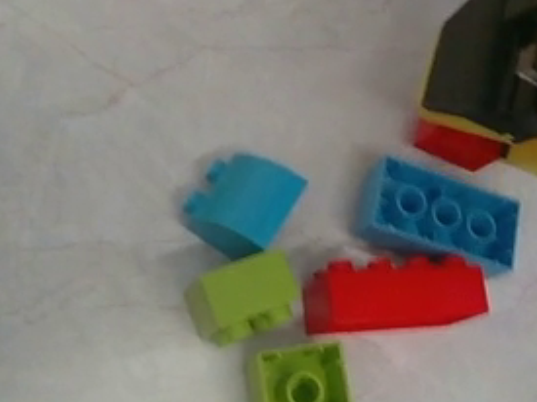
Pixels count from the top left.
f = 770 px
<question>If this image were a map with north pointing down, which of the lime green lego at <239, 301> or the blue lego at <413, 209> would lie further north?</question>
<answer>The lime green lego</answer>
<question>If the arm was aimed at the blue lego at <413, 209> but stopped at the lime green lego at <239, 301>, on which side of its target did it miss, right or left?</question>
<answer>Left</answer>
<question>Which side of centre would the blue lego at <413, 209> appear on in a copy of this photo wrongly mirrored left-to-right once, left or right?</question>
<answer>Left</answer>
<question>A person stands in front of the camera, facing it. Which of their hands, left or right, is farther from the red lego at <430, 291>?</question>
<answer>Right</answer>
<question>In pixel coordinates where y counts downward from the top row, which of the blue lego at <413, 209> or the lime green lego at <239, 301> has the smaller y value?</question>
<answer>The blue lego</answer>
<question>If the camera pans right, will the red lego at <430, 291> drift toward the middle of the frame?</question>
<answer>Yes</answer>
